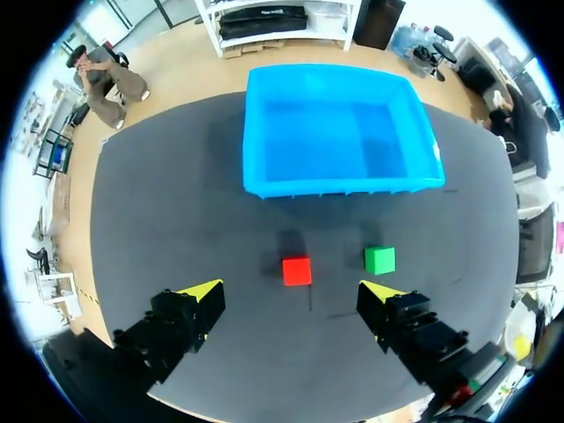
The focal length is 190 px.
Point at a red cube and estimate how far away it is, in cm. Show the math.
Location: (297, 270)
Edges: (282, 272), (311, 270)
Span in pixels = √((311 − 282)² + (272 − 270)²) = 29 px
True span ≈ 3.2 cm
Distance = focal length × true span ÷ span in pixels = 190 × 3.2 ÷ 29 = 21.0 cm
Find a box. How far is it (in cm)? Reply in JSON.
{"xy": [344, 187], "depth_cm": 17.1}
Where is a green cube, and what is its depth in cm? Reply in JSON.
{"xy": [379, 259], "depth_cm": 19.4}
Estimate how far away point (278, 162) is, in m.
0.232
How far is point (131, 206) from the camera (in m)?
0.232
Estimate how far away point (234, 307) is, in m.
0.216
